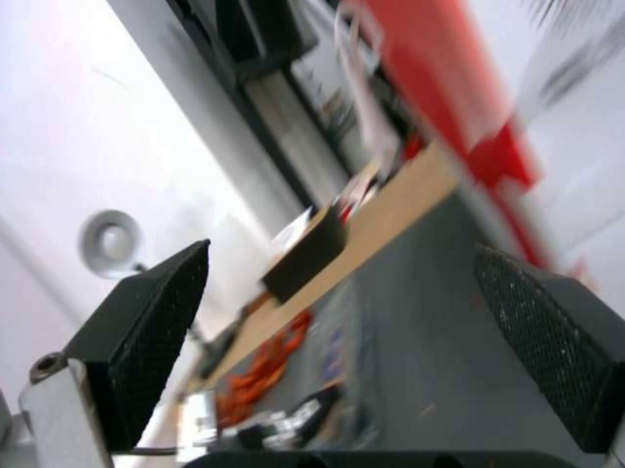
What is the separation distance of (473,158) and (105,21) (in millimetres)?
977

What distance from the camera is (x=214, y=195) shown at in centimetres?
93.4

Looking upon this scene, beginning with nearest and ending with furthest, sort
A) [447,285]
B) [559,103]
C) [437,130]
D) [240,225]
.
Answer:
1. [559,103]
2. [437,130]
3. [447,285]
4. [240,225]

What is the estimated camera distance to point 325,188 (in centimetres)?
138.2

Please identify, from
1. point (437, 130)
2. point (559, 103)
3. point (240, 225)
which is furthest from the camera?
point (240, 225)

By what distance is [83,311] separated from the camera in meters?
1.201

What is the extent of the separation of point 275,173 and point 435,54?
98.2cm

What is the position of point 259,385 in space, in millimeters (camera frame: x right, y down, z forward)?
(-96, 197, 561)

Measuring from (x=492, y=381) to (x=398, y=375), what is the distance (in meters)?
0.108

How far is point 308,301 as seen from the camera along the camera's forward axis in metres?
0.704

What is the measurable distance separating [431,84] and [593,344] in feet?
0.512

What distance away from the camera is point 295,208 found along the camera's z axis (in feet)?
3.732

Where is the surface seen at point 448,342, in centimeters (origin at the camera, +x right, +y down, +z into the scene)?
(14.2, 8.3, 33.1)

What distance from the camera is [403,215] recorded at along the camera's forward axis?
622 mm

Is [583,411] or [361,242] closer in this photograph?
[583,411]

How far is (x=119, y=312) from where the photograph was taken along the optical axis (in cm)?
7.8

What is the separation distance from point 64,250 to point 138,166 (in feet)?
1.459

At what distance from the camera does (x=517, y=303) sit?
94 millimetres

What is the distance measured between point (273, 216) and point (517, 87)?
2.946 ft

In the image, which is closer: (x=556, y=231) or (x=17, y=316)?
(x=556, y=231)

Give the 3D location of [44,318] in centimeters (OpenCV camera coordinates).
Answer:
(-104.6, 23.5, 121.8)

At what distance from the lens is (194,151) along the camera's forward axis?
0.897 meters

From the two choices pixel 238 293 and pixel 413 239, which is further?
pixel 238 293
